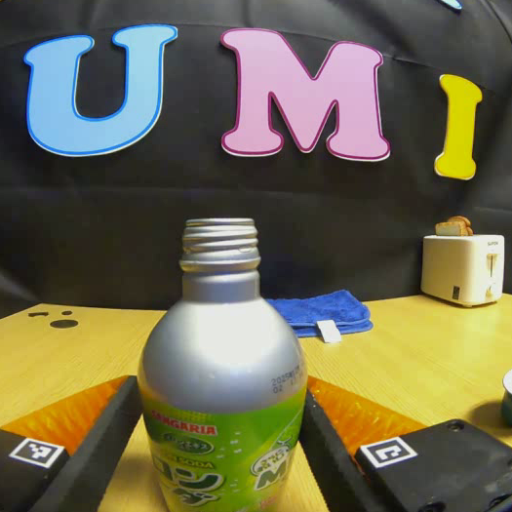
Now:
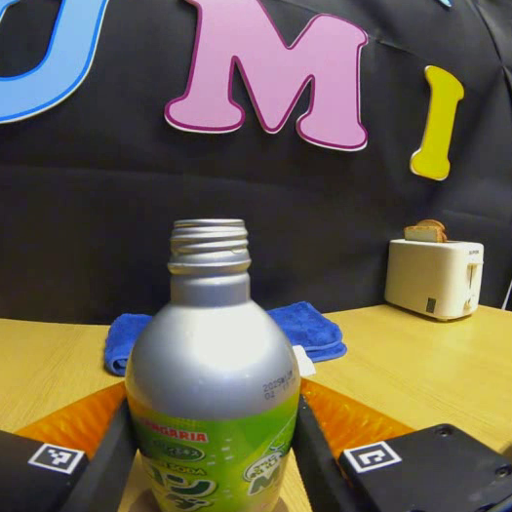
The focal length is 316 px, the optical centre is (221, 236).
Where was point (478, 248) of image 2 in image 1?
[498, 239]
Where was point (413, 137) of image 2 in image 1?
[434, 142]
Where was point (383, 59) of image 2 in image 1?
[399, 73]
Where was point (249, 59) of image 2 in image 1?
[282, 92]
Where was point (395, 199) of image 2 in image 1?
[424, 199]
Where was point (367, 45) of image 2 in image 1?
[382, 64]
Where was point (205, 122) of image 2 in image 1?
[253, 148]
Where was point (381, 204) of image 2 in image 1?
[411, 204]
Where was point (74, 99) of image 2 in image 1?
[151, 135]
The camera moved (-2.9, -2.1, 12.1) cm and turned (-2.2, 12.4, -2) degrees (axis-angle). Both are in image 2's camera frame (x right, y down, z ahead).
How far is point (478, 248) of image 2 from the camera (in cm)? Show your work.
Match in image 1: (498, 239)
Lens distortion: too large to triangulate
Depth by eye ≈ 44.4 cm
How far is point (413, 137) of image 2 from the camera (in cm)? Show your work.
Match in image 1: (434, 142)
Lens distortion: too large to triangulate
Depth by eye ≈ 51.6 cm
